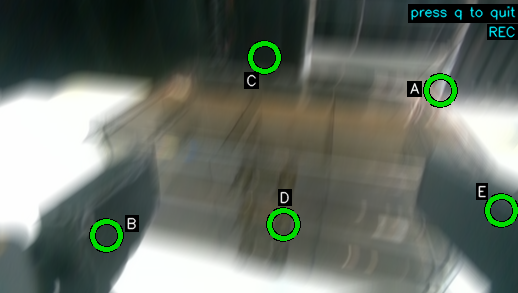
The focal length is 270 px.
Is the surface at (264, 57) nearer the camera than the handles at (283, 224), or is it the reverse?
I'd say the handles at (283, 224).
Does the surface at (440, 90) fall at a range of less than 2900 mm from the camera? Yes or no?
yes
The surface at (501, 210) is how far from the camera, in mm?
About 62 mm.
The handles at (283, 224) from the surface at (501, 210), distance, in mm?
Around 118 mm, point to point.
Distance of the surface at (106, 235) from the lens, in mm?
The depth is 62 mm.
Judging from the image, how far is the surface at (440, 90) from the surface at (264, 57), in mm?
Approximately 1046 mm.
